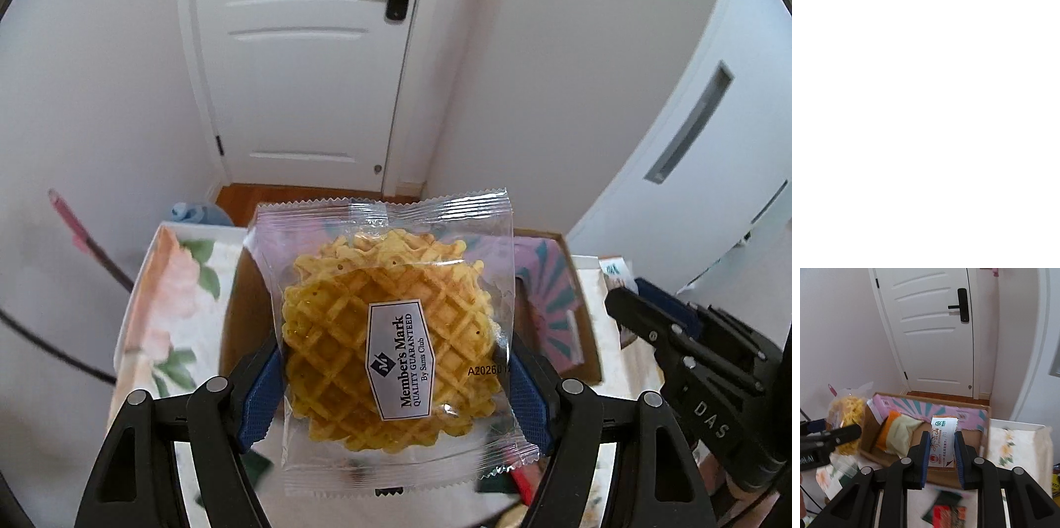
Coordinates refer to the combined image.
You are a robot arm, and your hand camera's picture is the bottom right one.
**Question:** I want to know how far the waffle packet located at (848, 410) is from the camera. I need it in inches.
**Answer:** 6 inches.

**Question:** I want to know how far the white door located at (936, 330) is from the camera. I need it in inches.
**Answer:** 39 inches.

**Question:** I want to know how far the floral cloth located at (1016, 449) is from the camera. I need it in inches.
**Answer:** 10 inches.

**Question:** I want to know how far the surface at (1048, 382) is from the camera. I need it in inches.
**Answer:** 8 inches.

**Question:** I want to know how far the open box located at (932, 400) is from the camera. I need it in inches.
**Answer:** 12 inches.

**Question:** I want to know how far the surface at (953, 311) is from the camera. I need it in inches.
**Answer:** 33 inches.

